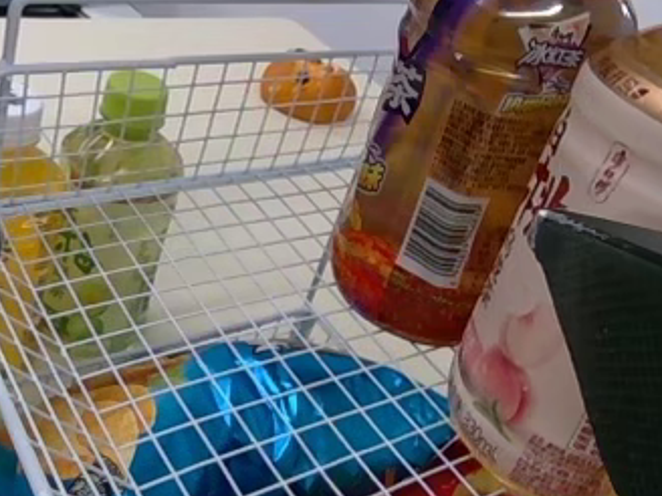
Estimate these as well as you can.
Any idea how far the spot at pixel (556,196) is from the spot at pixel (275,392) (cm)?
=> 16.6 cm.
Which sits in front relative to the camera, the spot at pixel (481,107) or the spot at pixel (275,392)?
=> The spot at pixel (481,107).
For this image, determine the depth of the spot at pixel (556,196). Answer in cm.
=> 19.7 cm.
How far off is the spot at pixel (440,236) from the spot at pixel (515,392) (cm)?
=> 4.7 cm.
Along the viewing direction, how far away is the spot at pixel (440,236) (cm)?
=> 23.6 cm.
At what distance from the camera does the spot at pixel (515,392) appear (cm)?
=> 21.7 cm.
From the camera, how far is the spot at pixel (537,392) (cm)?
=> 21.2 cm.
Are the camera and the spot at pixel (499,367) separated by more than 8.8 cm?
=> Yes.
